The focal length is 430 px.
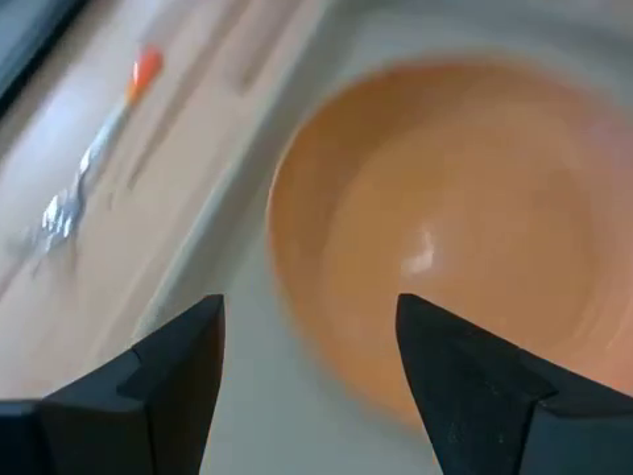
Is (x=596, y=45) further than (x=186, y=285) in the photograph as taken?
Yes

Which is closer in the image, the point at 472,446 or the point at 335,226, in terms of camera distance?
the point at 472,446

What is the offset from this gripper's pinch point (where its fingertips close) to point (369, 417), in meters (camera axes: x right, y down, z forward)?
(0.032, 0.089, 0.152)

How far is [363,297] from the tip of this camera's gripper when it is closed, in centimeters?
16.9

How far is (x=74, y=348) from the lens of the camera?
0.28 metres

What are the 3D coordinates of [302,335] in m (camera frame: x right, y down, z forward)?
(-0.010, 0.064, 0.279)

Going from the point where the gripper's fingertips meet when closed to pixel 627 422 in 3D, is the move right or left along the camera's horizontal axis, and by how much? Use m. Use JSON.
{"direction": "right", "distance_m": 0.034}

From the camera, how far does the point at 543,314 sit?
274 millimetres

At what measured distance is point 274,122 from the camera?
0.32 meters

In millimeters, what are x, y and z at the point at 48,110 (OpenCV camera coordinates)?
(-227, -108, 340)

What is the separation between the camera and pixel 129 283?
29.3 cm

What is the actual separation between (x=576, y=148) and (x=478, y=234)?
88 millimetres

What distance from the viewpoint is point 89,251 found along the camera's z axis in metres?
0.30

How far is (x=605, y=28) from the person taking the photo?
0.34m

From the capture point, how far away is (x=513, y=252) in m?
0.29

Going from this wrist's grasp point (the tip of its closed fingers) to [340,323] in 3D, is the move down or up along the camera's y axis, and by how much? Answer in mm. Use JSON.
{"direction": "down", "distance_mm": 32}

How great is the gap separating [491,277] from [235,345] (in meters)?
0.17

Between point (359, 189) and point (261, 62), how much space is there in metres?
0.14

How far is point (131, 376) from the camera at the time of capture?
61 millimetres

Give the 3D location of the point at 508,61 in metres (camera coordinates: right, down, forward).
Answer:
(0.132, -0.122, 0.308)

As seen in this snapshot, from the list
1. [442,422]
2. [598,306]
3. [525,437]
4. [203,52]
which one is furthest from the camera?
[203,52]

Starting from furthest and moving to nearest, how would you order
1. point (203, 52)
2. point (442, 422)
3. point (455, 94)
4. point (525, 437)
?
1. point (203, 52)
2. point (455, 94)
3. point (442, 422)
4. point (525, 437)

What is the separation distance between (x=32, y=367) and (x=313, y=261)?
0.677 feet

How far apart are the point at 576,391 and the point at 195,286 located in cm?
25.2

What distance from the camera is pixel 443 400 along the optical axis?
3.37 inches

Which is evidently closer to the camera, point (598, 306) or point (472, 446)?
point (472, 446)

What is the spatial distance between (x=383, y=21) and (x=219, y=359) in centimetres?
34.1
